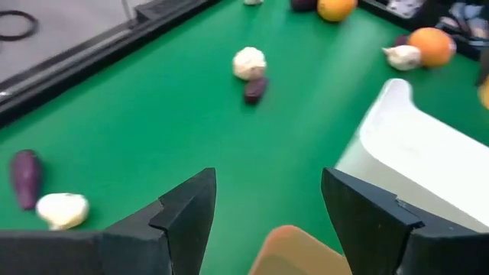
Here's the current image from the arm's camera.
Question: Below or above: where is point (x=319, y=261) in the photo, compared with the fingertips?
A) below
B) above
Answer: A

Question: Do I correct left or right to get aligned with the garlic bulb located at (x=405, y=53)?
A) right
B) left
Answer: A

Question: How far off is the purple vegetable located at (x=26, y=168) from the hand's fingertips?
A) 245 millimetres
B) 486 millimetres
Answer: A

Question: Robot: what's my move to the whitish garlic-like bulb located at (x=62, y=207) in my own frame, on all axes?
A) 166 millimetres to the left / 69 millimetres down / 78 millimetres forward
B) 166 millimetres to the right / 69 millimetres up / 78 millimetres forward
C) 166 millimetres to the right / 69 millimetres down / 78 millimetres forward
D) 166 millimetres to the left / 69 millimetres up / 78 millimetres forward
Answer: A

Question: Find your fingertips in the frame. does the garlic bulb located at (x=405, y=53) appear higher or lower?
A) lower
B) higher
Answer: B

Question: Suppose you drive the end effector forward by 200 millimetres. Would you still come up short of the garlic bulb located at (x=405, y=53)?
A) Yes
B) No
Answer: A

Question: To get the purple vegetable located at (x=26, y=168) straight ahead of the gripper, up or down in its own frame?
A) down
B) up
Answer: A

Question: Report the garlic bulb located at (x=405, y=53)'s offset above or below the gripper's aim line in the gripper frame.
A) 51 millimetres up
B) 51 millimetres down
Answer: A

